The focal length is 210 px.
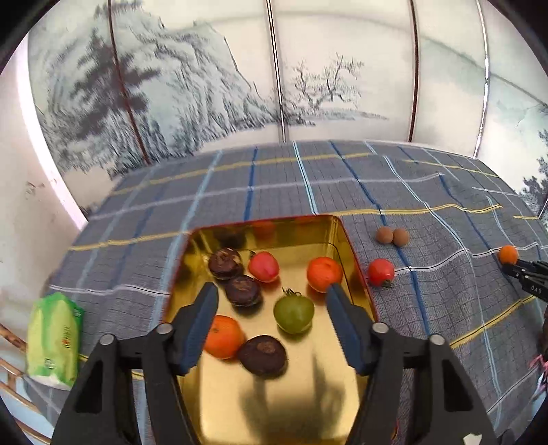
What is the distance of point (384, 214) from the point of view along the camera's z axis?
0.296m

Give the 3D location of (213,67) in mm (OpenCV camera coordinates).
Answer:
(-178, -495, 471)

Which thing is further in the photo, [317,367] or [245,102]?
[245,102]

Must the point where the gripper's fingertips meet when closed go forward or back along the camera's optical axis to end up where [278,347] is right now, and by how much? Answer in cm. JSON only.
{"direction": "forward", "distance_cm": 2.9}

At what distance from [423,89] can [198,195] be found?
32.82 inches

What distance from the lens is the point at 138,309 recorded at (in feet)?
0.691

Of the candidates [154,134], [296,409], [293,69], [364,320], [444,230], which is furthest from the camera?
[154,134]

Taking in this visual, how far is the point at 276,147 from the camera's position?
531 mm

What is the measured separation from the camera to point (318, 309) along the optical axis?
0.206m

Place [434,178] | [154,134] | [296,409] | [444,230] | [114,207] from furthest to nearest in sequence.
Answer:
1. [154,134]
2. [114,207]
3. [434,178]
4. [444,230]
5. [296,409]

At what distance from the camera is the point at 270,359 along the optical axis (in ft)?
0.494

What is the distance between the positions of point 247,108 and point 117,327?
656mm

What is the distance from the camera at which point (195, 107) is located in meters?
0.552

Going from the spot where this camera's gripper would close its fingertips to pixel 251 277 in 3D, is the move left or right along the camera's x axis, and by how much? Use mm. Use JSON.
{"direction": "left", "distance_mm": 24}

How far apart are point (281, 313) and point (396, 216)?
0.239 meters

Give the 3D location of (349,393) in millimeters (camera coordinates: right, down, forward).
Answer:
(68, 144, 137)

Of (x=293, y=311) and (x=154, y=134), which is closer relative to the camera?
(x=293, y=311)

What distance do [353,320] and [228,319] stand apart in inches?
5.27

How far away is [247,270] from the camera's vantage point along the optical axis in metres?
0.251

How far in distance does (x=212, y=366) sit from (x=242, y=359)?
0.142 feet

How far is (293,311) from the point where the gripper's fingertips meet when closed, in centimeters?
6.0

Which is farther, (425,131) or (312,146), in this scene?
(425,131)

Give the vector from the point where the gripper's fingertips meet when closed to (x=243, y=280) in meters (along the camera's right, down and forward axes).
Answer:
(-0.030, 0.016, 0.083)

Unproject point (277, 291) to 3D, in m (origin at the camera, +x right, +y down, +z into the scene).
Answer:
(0.006, 0.065, 0.228)

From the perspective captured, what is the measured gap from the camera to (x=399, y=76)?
0.474 m

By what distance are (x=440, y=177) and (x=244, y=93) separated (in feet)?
1.938

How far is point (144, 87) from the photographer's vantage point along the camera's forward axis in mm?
457
